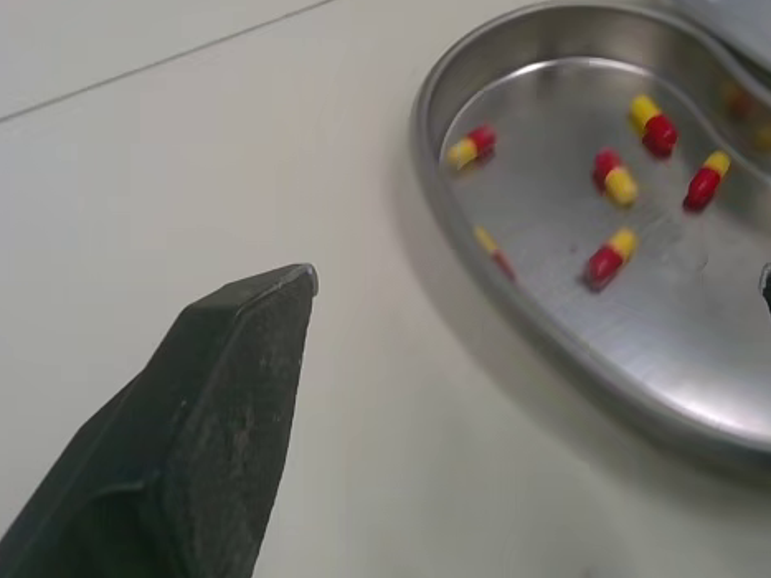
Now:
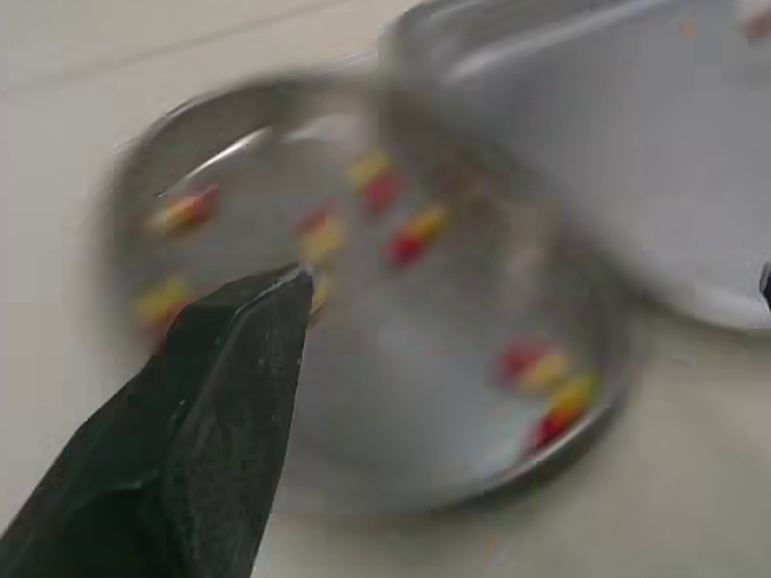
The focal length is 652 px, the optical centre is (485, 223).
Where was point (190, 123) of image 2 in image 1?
[474, 58]
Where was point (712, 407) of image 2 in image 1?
out of view
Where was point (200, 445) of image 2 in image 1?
on the gripper
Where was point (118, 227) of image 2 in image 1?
[443, 169]
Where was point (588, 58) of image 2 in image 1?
out of view
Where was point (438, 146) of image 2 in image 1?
[741, 83]
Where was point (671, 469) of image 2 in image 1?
out of view
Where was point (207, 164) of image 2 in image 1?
[484, 101]
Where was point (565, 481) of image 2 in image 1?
out of view
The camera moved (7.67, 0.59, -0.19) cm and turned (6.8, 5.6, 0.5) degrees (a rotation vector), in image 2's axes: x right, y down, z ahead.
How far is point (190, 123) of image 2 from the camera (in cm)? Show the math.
In image 1: (474, 58)
Lens distortion: small
Without the rotation = (474, 58) rotated by (-6.8, -5.6, -0.5) degrees = (410, 138)
Disparity in x = 410 - 190 = 220 px
Pixels from centre = 410 - 485 = -75 px
Depth = (focal length * move right - pixels from centre * move ahead) / disparity = (652 * 7.67 - (-75) * (-0.19)) / 220 = (5000.84 - 14.25) / 220 = 4986.59 / 220 = 22.7 cm
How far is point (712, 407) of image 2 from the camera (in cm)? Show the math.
In image 1: out of view, so can't triangulate
Estimated depth: about 17.9 cm
